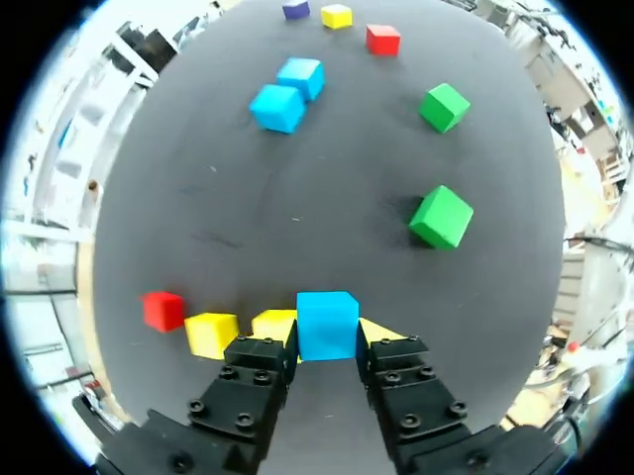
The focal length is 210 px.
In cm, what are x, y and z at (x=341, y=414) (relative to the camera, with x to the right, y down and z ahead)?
(1.3, 14.9, 13.5)

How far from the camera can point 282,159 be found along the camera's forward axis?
15.6 centimetres

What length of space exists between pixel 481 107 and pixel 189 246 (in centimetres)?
33.2

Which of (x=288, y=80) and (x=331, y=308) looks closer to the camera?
(x=331, y=308)

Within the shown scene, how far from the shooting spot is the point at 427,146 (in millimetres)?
146

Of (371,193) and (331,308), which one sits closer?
(331,308)

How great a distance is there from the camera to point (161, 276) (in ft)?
0.528

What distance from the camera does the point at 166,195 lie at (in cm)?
16.7

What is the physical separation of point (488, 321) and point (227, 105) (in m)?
0.328

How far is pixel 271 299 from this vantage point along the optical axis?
0.149m

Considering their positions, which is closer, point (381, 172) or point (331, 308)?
point (331, 308)

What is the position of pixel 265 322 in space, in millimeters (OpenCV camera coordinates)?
(-37, 49, 116)

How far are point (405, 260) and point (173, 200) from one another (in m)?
0.218

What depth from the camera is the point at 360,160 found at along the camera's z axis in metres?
0.150

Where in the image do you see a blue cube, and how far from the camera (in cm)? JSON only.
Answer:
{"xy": [327, 319], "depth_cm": 9.3}

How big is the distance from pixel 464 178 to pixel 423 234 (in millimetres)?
69

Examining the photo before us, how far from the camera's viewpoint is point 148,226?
168mm

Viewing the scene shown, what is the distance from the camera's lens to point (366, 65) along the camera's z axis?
0.158m
